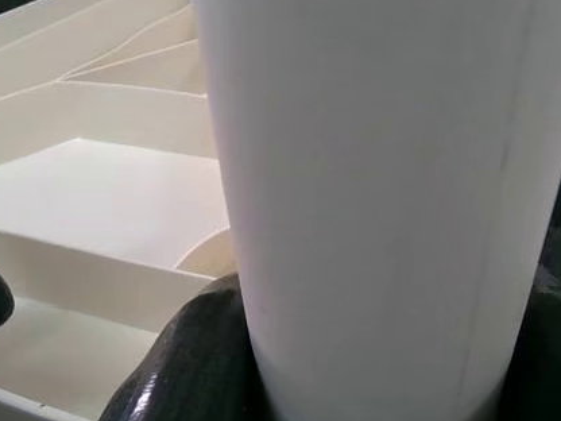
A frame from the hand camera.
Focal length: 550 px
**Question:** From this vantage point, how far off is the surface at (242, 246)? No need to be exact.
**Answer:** 6 centimetres.

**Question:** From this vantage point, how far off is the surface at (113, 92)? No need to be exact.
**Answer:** 31 centimetres.

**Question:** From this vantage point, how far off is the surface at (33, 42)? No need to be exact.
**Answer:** 38 centimetres.

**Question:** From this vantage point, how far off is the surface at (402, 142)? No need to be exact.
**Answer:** 5 centimetres.

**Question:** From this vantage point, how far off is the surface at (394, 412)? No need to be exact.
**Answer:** 6 centimetres.

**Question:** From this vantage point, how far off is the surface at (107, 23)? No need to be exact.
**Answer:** 41 centimetres.

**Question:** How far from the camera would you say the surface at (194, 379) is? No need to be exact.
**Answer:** 6 centimetres.

